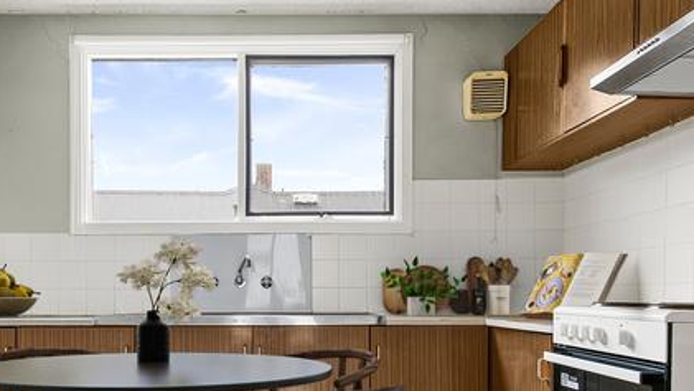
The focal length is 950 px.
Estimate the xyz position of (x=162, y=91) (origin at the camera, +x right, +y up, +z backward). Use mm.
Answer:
(-1028, 578, -5283)

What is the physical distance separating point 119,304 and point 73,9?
1.57 meters

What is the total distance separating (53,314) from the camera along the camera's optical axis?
16.2ft

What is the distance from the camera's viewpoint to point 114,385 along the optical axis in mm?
2097

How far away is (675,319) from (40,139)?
3.63 metres

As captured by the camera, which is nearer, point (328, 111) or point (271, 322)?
point (271, 322)

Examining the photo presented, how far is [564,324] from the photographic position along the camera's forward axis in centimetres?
331

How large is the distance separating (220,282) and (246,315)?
0.93ft

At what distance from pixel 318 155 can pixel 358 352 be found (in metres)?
2.19

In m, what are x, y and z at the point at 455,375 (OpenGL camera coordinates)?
(0.51, -0.84, -4.49)

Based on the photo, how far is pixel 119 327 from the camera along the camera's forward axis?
14.4 ft

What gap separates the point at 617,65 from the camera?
3.02 metres

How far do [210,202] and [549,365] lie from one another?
7.37 feet

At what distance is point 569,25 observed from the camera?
3945 millimetres

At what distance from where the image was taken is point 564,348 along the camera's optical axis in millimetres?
3346

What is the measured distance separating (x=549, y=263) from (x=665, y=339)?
222 cm

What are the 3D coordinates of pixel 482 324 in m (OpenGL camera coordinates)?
(0.63, -0.61, -4.51)

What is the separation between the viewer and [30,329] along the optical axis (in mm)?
4382

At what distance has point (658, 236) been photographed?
3972 millimetres
